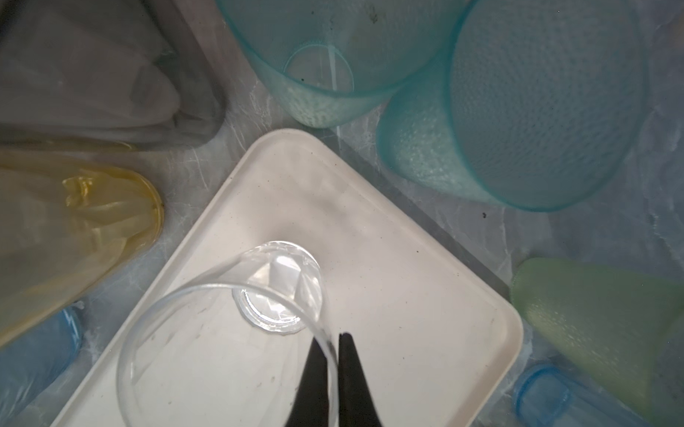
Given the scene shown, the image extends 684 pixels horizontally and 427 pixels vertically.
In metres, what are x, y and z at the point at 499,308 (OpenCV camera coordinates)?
(0.138, 0.078, 0.225)

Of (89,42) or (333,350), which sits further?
(333,350)

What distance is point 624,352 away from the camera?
0.14m

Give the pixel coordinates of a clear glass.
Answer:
(275, 296)

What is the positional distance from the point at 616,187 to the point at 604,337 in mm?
158

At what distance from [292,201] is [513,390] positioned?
0.865 ft

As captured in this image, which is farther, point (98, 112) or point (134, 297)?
point (134, 297)

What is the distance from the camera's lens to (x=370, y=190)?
0.19 metres

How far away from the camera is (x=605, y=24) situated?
0.09 m

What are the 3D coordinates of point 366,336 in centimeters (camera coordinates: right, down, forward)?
(2.0, 9.4, 21.0)

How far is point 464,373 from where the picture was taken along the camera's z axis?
0.751ft

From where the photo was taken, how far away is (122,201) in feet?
0.43

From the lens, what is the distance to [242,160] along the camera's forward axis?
167 mm

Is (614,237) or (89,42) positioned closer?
(89,42)

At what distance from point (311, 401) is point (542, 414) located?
25.5cm

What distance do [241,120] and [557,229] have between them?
0.28 metres

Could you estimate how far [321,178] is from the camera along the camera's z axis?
18.4cm

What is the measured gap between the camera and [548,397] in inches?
8.60
